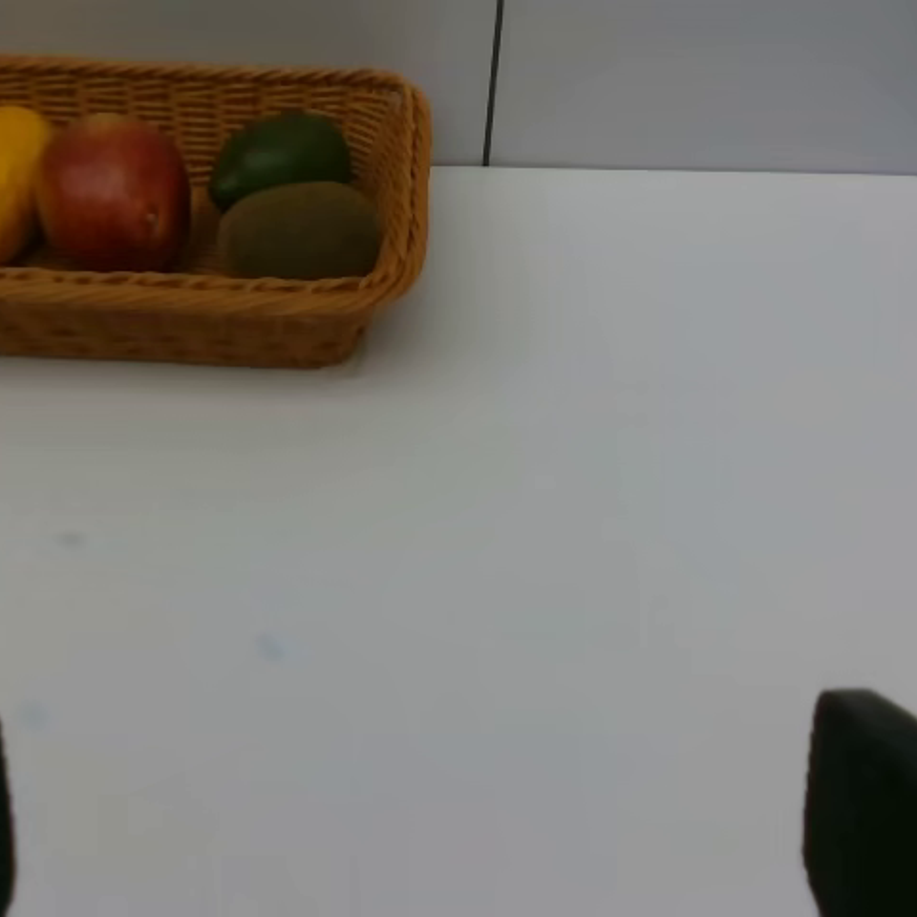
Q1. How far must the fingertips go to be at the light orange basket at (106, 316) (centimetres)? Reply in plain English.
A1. Distance from the claw tips to the light orange basket is estimated at 42.4 cm.

